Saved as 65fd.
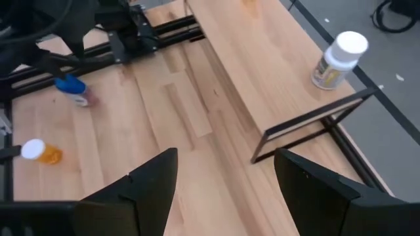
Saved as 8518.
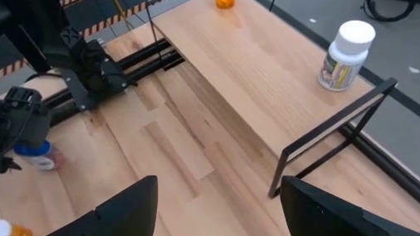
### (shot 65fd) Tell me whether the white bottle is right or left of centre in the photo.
right

